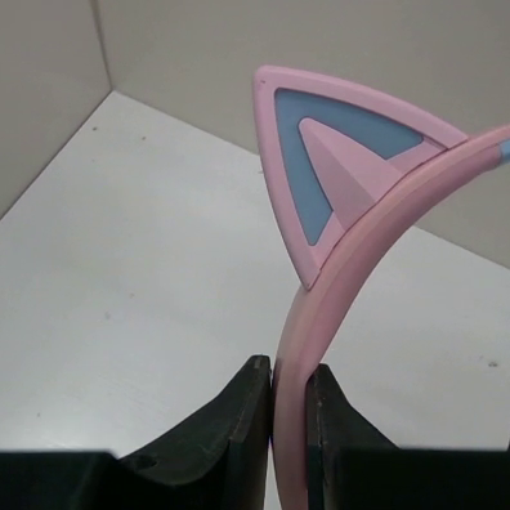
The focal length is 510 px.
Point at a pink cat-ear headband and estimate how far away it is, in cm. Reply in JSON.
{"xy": [358, 161], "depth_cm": 11.7}
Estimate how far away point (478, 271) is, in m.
0.656
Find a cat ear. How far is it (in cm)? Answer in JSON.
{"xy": [339, 141], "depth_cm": 11.7}
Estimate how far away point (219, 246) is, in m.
0.588
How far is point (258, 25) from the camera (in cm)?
50.2
